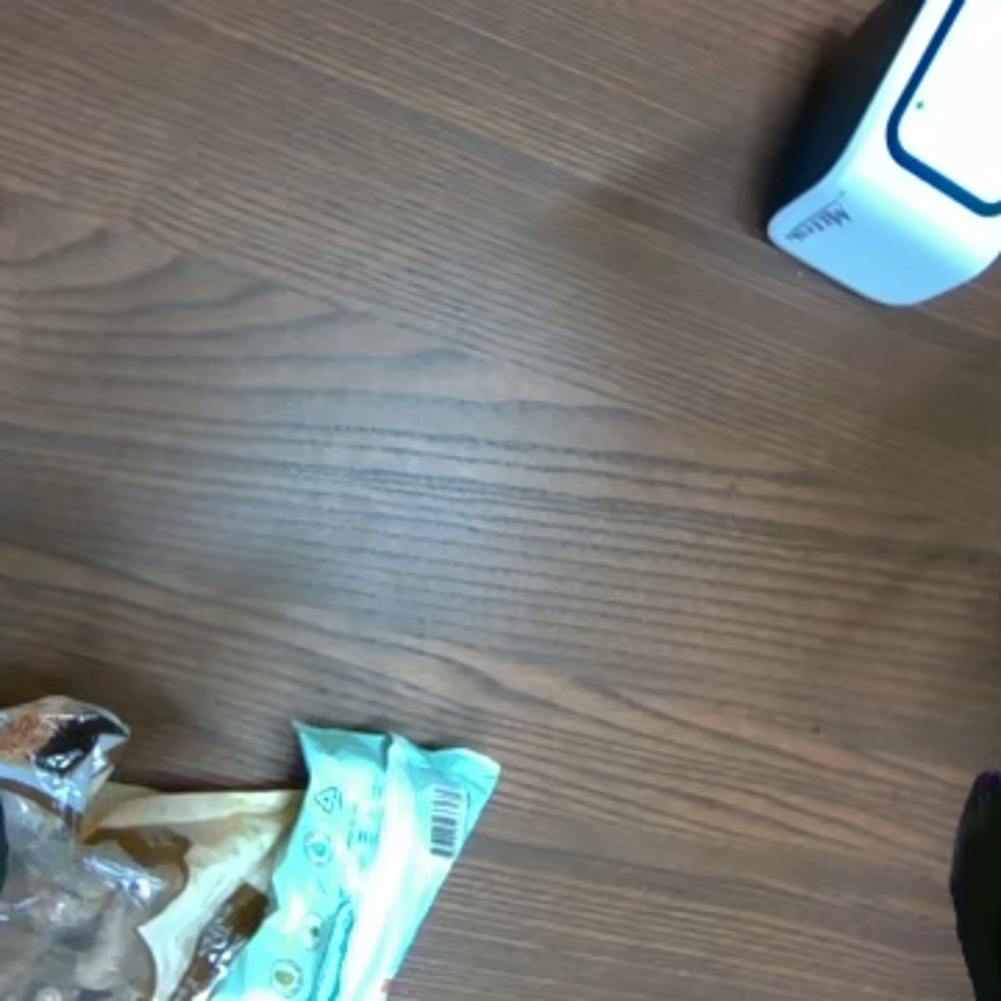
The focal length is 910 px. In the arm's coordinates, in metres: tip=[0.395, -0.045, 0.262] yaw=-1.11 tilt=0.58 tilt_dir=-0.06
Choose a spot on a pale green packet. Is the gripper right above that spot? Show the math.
Pale green packet: at (399, 796)
Going straight down, the gripper lands at: (252, 610)
Gap right in the image ≈ 0.049 m
Gap up in the image ≈ -0.065 m
Image right, in the arm's axes = (cos(yaw), sin(yaw)) = (cos(-1.11), sin(-1.11)) = (0.445, -0.896)
Image up, in the arm's axes = (-sin(yaw), cos(yaw)) = (0.896, 0.445)
Move = gap right × image right + gap up × image up = 0.049 × (0.445, -0.896) + (-0.065) × (0.896, 0.445) = (-0.036, -0.073) m
Target = tip + move = (0.395, -0.045) + (-0.036, -0.073) = (0.359, -0.118) m
Length of the move = √((-0.036)² + (-0.073)²) = 0.081 m
Lined up (within 0.02 m)? 0.081 ≥ 0.02, so no
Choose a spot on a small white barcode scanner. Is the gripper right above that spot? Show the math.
Small white barcode scanner: at (949, 95)
Going straight down, the gripper lands at: (252, 610)
Gap right in the image ≈ 0.265 m
Gap up in the image ≈ 0.211 m
Image right, in the arm's axes = (cos(yaw), sin(yaw)) = (cos(-1.11), sin(-1.11)) = (0.445, -0.896)
Image up, in the arm's axes = (-sin(yaw), cos(yaw)) = (0.896, 0.445)
Move = gap right × image right + gap up × image up = 0.265 × (0.445, -0.896) + 0.211 × (0.896, 0.445) = (0.307, -0.144) m
Target = tip + move = (0.395, -0.045) + (0.307, -0.144) = (0.702, -0.189) m
Length of the move = √(0.307² + (-0.144)²) = 0.339 m
Lined up (within 0.02 m)? 0.339 ≥ 0.02, so no
